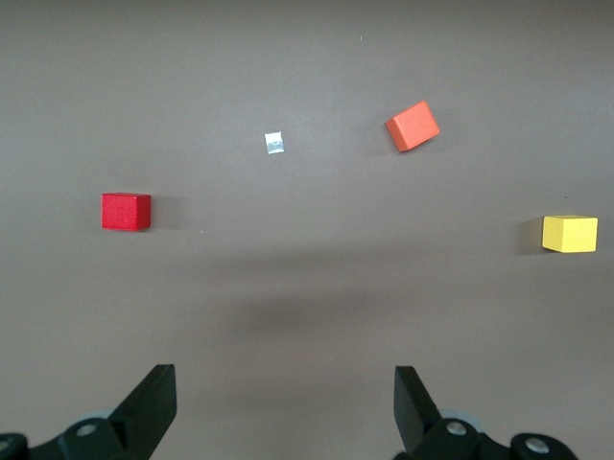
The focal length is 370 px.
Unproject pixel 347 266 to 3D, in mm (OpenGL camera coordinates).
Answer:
(57, -50, -567)

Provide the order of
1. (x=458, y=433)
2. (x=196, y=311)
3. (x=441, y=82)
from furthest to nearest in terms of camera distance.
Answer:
(x=196, y=311) → (x=441, y=82) → (x=458, y=433)

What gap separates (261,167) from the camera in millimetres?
544

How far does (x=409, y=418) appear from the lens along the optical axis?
0.421ft

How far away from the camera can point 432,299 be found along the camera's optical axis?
577 millimetres

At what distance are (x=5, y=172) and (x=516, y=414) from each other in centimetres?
87.7

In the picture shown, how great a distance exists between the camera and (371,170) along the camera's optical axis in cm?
54.8

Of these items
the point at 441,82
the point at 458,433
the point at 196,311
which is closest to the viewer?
the point at 458,433

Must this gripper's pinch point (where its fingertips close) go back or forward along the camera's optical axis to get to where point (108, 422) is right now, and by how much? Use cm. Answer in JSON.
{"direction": "back", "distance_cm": 5.6}

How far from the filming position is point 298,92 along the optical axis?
53.0 cm

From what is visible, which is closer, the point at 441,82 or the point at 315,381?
the point at 441,82

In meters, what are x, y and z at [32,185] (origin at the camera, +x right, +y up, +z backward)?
(-0.408, 0.072, -0.541)

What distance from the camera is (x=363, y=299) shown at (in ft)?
1.884

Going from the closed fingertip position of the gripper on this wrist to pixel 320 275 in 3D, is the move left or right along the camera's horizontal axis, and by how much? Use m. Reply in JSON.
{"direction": "right", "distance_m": 0.027}

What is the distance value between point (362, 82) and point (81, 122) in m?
0.407

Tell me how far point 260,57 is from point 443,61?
26.1 cm

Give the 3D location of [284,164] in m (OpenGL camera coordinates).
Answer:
(-0.037, 0.102, -0.544)

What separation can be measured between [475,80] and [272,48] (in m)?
0.294

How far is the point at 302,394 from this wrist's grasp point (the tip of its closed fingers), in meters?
0.471

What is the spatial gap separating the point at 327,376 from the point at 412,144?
37.5 cm

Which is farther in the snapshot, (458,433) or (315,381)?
(315,381)

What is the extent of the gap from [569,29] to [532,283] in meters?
0.373

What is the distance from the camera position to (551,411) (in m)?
0.606

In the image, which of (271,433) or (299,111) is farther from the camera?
(271,433)

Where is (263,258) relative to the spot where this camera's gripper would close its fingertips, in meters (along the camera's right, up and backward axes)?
(-0.060, 0.026, -0.398)

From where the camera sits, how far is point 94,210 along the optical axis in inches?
21.59

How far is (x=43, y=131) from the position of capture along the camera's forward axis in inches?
20.87
